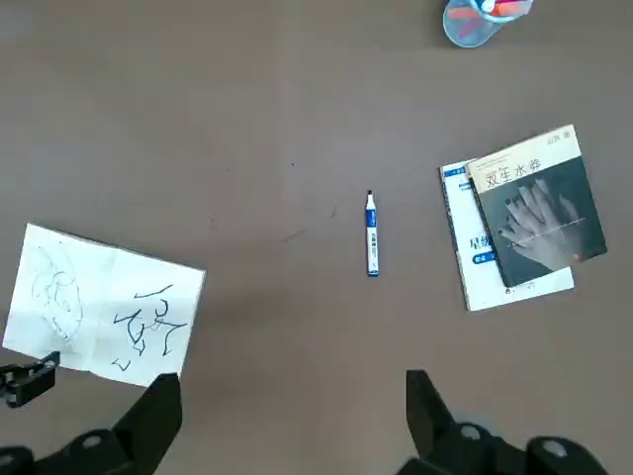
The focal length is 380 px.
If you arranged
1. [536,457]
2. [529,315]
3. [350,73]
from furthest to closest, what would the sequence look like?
[529,315], [350,73], [536,457]

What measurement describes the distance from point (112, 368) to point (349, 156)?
1.677 ft

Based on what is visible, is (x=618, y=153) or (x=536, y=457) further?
(x=618, y=153)

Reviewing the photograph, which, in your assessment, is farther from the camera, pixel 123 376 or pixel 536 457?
pixel 123 376

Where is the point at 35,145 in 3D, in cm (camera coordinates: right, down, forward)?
(-44.1, -14.6, 59.2)

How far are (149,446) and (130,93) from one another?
0.603 meters

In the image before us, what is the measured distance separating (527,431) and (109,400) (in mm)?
709

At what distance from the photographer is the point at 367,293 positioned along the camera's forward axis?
62.1 cm

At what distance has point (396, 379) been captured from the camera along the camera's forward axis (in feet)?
2.086

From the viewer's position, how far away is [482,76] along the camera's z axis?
59.0 centimetres

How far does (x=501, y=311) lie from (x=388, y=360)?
0.668 ft

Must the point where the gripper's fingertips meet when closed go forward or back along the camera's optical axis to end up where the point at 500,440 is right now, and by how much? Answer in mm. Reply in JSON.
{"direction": "back", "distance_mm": 58}

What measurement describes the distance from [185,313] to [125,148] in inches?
10.83

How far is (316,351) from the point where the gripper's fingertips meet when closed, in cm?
49.2

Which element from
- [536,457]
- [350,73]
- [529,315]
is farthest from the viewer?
[529,315]

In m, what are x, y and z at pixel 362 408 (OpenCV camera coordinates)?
(0.075, 0.284, 0.640)

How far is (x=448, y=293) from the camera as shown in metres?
0.622

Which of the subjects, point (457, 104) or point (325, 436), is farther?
point (325, 436)

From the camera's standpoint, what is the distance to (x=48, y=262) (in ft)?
1.983

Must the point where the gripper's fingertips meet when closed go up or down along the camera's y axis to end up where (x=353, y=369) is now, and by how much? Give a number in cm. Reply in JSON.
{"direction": "down", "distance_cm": 16.1}

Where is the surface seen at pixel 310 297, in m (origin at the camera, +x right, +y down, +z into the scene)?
(-0.012, 0.094, 0.621)

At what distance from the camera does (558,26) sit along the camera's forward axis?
1.914ft

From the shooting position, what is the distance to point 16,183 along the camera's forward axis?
0.597 metres

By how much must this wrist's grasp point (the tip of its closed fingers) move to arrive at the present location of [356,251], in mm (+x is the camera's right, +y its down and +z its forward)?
(71, -34, 459)

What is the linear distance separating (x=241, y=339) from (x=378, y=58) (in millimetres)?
495

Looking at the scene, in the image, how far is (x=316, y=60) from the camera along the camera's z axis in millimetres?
585

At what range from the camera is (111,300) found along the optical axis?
1.989 ft
